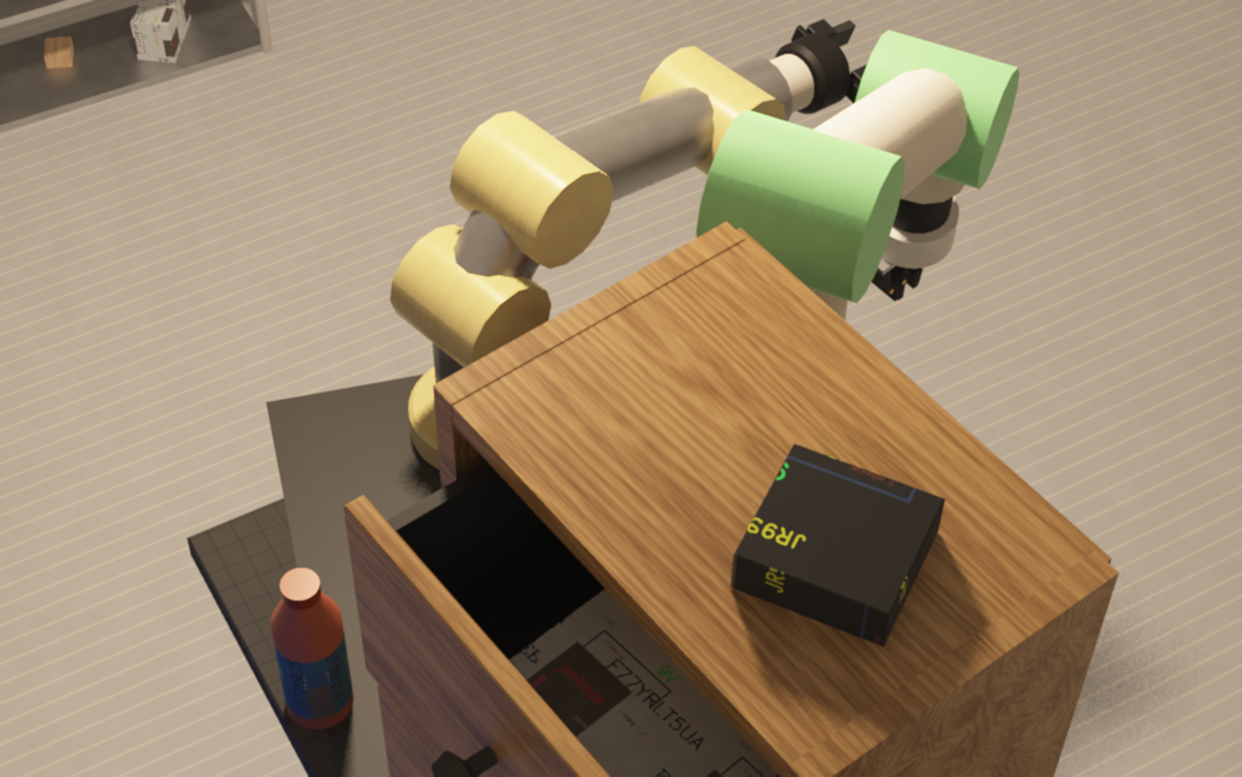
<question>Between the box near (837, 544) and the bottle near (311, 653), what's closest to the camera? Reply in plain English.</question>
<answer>Looking at the box near (837, 544) and the bottle near (311, 653), what sits nearer the lens is the box.</answer>
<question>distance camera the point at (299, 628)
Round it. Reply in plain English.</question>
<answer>The distance between the lens and the point at (299, 628) is 1.7 meters.</answer>
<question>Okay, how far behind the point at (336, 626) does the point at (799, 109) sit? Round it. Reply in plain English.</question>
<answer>With the point at (336, 626) set to zero depth, the point at (799, 109) sits at 0.4 meters.</answer>
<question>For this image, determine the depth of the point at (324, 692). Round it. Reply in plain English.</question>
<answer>Seen from the camera, the point at (324, 692) lies at a depth of 1.7 meters.</answer>
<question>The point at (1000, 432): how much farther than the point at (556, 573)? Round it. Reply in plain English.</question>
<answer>How much farther the point at (1000, 432) is than the point at (556, 573) from the camera: 1.8 meters.</answer>
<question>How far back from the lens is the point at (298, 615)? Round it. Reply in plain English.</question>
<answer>In camera coordinates, the point at (298, 615) has a depth of 1.7 meters.</answer>
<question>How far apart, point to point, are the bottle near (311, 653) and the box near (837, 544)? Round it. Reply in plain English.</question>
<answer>The vector from the bottle near (311, 653) to the box near (837, 544) has a length of 0.8 meters.</answer>
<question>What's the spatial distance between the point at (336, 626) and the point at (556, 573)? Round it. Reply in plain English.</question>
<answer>Going straight from the point at (336, 626) to the point at (556, 573) covers 0.5 meters.</answer>
